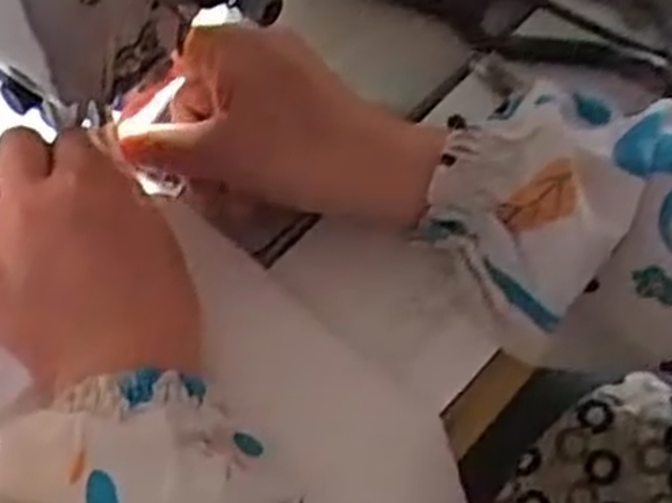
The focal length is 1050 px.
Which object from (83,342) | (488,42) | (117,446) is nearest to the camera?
(117,446)

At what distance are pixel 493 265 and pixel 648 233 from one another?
0.197 feet

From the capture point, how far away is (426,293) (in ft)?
1.47

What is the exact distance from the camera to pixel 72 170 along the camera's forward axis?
378 millimetres

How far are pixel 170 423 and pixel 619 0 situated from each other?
0.32 m

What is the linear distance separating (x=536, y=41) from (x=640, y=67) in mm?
49

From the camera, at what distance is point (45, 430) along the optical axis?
35.2 centimetres

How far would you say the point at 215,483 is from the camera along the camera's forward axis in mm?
355

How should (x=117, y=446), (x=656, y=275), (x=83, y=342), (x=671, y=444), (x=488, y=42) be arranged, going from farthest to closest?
1. (x=671, y=444)
2. (x=488, y=42)
3. (x=656, y=275)
4. (x=83, y=342)
5. (x=117, y=446)

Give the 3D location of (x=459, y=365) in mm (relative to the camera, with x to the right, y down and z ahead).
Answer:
(51, 47, 438)

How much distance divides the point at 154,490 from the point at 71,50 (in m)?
0.15

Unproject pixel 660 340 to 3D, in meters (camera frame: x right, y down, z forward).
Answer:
(0.134, 0.037, 0.446)

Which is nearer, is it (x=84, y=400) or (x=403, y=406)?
(x=84, y=400)

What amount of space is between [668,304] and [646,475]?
0.18 m

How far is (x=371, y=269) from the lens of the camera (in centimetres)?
44.8

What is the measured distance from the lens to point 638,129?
0.43 m

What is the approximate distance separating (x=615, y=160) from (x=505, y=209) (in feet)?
0.15

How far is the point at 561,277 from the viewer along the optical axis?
0.41 m

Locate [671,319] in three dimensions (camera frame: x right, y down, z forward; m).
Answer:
(0.136, 0.028, 0.439)

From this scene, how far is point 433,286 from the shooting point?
0.45 m

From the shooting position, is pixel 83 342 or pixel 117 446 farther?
pixel 83 342

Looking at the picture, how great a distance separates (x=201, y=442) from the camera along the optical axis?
36.2cm

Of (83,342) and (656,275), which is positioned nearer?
(83,342)
